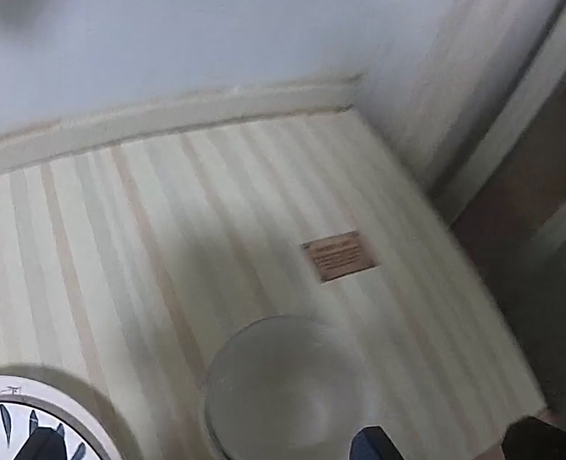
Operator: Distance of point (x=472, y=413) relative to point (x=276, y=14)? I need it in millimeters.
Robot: approx 480 millimeters
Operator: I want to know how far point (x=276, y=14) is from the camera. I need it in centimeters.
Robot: Approximately 47.9 centimeters.
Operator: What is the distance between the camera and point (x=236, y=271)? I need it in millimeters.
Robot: Estimated at 426 millimeters.
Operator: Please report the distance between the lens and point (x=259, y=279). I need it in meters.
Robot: Roughly 0.427 meters.
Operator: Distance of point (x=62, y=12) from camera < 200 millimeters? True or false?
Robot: false
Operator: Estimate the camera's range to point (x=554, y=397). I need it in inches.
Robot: Roughly 20.9 inches.
